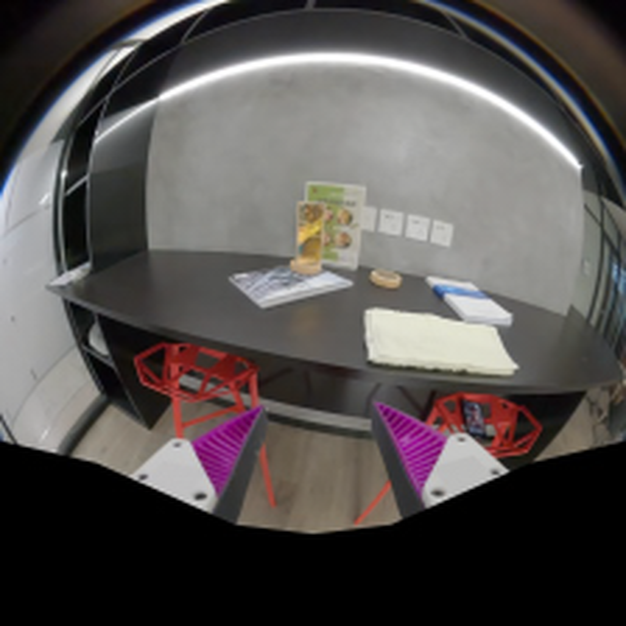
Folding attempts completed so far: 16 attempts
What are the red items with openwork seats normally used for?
Sitting on
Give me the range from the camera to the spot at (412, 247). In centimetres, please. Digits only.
84.6
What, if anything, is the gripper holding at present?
Nothing; it is empty
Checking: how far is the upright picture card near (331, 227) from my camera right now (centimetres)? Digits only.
83.5
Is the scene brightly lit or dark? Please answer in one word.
Bright
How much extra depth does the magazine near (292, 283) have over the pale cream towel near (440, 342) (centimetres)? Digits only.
23.9
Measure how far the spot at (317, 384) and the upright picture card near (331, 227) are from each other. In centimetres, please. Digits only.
79.0
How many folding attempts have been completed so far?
16 attempts
